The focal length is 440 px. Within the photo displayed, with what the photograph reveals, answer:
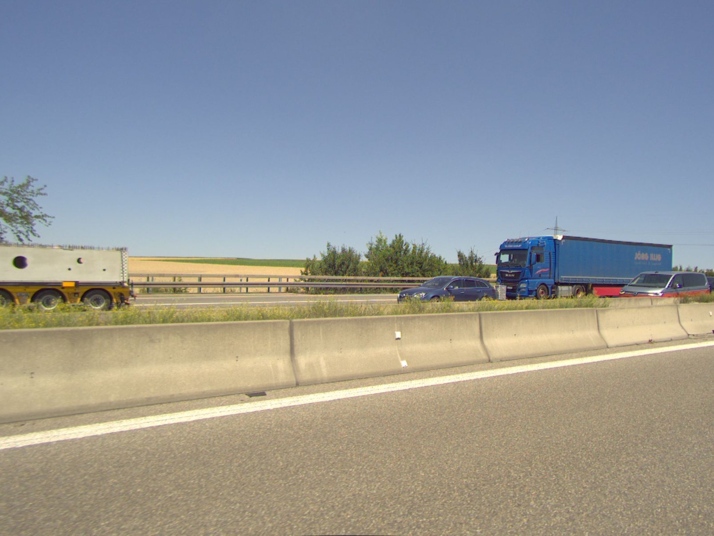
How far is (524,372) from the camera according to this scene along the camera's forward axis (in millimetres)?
6454

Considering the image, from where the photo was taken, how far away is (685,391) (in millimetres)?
5708

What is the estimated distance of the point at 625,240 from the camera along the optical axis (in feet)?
103

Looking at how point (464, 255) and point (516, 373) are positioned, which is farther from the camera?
point (464, 255)

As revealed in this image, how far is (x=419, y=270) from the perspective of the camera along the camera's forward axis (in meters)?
36.7

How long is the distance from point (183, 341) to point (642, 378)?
6.22 metres

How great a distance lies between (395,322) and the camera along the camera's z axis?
6.69 metres

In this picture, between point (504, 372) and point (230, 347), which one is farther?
point (504, 372)

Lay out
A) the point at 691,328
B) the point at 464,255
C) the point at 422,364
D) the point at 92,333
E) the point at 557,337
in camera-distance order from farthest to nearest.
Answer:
the point at 464,255, the point at 691,328, the point at 557,337, the point at 422,364, the point at 92,333

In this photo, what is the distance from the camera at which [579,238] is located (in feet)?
94.5

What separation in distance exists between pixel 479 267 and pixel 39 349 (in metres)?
38.9

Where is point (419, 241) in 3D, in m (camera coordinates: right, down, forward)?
(5.16, -2.06, 36.40)

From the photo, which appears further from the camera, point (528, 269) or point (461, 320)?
point (528, 269)

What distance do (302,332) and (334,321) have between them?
509 mm

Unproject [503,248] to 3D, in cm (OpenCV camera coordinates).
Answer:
(932, -118, 2803)

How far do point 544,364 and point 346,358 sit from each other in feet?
10.8

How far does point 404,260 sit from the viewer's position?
3635cm

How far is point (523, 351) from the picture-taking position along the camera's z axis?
7953mm

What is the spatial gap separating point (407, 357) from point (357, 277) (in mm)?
26134

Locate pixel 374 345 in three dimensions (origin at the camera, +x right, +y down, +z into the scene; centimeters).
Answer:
(26, 109, 645)

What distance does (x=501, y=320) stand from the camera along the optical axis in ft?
26.1

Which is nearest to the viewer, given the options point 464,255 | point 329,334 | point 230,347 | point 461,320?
point 230,347

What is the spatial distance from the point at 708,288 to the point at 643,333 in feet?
38.9
